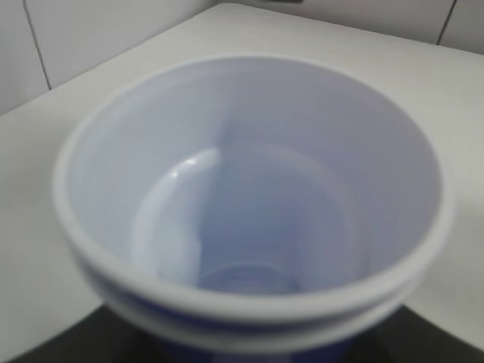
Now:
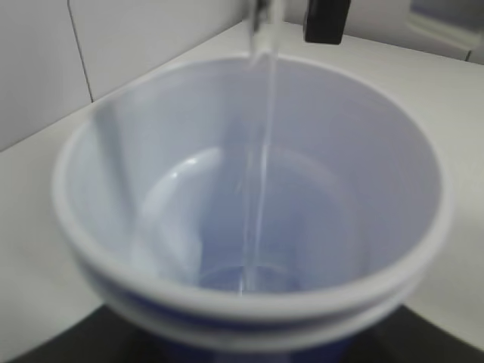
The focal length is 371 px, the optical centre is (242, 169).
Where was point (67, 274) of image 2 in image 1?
[17, 273]
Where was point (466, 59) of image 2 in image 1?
[438, 43]
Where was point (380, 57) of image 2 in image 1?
[351, 42]
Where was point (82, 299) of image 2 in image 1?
[34, 298]
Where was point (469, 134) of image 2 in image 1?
[440, 116]
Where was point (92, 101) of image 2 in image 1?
[50, 88]
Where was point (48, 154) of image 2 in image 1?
[0, 146]
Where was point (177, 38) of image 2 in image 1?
[142, 23]
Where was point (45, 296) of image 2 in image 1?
out of view
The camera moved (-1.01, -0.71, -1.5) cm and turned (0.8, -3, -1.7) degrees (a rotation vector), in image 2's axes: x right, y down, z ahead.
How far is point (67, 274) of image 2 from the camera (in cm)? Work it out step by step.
Same point in image 1: (17, 273)
Lens distortion: small
Without the rotation = (17, 273) rotated by (-0.8, 3, 1.7) degrees = (39, 269)
Shift in x = 39 − 67 = -28 px
Pixels from centre = 39 − 242 = -203 px
Depth = (focal length × move right − pixels from centre × move ahead) ÷ shift = (371 × (-1.01) − (-203) × (-1.5)) ÷ (-28) = (-374.71 − 304.5) ÷ (-28) = -679.21 ÷ (-28) = 24.3 cm
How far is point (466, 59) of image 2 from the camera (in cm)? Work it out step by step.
Same point in image 1: (438, 43)
Lens distortion: small
Without the rotation = (438, 43) rotated by (-0.8, 3, 1.7) degrees = (466, 51)
Shift in y = 51 − 59 = -8 px, too small to triangulate
Depth ≈ 57.9 cm
